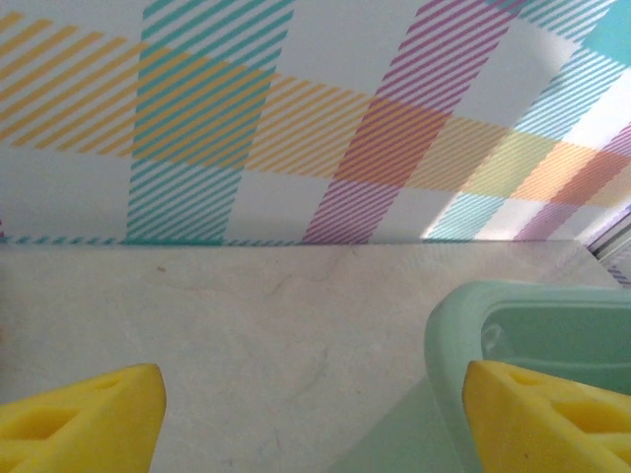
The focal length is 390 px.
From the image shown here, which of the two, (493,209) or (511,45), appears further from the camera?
(493,209)

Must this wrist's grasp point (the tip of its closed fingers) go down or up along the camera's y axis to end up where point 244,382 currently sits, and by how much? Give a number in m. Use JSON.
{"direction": "down", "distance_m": 0.072}

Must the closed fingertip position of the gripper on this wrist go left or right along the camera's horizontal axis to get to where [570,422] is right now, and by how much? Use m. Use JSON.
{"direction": "right", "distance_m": 0.042}

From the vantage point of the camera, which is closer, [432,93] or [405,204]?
[432,93]

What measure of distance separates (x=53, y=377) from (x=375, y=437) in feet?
0.742

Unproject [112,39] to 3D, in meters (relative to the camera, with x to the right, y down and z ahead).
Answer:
(-0.117, -0.117, 0.227)

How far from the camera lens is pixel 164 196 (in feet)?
1.059

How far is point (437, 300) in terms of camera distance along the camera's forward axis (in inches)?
16.84

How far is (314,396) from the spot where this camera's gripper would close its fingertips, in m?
0.222

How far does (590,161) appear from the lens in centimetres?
48.8

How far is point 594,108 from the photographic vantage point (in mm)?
411

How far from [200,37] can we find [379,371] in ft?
0.947

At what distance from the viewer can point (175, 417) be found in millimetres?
251

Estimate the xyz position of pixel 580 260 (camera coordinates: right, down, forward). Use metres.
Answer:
(0.439, 0.037, 0.623)

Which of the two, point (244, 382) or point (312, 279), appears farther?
point (312, 279)

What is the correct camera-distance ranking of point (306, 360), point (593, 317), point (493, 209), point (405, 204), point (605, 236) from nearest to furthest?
point (593, 317), point (306, 360), point (405, 204), point (493, 209), point (605, 236)

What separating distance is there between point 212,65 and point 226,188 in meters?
0.109

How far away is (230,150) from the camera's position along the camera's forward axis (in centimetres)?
31.0

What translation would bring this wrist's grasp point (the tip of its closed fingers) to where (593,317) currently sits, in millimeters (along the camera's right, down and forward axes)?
(128, 1, 82)

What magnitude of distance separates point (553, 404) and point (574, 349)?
15.9 cm

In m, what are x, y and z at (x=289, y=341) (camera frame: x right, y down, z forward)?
(-0.017, 0.086, 0.322)

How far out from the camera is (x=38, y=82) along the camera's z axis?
231mm

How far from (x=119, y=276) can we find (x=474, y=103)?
0.342m

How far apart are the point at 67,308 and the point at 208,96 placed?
0.594 ft

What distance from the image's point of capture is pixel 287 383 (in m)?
0.296

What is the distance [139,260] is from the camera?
322 millimetres

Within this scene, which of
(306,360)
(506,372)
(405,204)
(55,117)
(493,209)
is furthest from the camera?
(493,209)
